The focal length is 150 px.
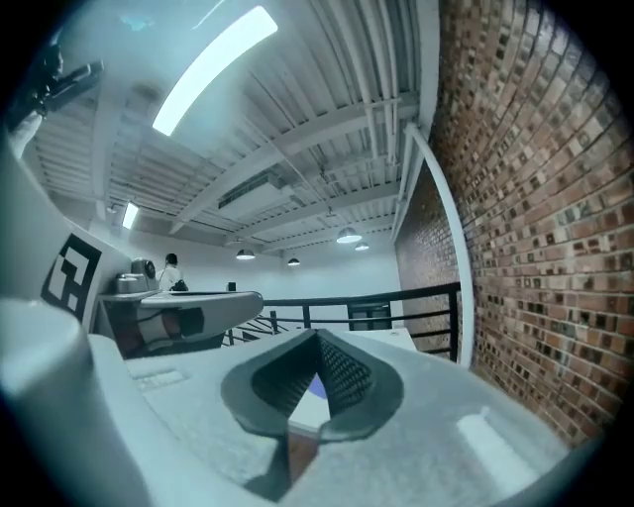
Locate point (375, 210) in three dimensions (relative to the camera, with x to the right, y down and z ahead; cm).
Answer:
(163.2, -129.5, 411.2)

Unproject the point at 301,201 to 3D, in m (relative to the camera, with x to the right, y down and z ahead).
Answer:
(-0.402, -1.225, 3.313)

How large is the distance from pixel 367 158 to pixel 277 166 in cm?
133.1

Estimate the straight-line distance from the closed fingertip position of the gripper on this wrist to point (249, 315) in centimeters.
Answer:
6.5

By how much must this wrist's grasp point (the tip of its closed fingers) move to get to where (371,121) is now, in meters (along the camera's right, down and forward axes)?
(0.508, -1.330, 1.008)

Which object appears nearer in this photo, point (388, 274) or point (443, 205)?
point (443, 205)

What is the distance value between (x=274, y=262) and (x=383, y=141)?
541.6 centimetres

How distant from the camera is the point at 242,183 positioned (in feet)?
7.434

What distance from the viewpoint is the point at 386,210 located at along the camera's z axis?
4150mm

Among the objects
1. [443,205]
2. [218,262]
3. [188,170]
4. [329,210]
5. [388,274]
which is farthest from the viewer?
[388,274]

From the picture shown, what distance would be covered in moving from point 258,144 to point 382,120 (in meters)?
1.535

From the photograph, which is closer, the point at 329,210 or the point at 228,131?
the point at 228,131

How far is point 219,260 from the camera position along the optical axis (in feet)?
14.360

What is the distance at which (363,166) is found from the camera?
7.492 feet

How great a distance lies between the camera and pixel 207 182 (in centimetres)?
212.5

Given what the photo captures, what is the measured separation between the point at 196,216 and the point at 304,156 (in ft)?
10.206

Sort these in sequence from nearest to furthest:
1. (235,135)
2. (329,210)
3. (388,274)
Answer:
(235,135) < (329,210) < (388,274)

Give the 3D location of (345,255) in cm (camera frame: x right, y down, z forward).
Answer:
(98.2, 2.8, 566.3)

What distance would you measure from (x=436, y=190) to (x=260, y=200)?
8.444ft

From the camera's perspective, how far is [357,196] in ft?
9.854

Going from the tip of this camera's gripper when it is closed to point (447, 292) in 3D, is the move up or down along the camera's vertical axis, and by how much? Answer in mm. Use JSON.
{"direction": "down", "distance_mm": 252}

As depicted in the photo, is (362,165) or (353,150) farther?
(362,165)

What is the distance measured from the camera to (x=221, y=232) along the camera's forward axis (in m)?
4.292

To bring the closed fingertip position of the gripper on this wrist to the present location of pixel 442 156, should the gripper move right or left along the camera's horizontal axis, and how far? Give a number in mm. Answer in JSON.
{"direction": "right", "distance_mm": 1093}

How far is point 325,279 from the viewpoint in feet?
19.042

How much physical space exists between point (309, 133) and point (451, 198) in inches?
59.46

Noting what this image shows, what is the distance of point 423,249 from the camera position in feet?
7.206
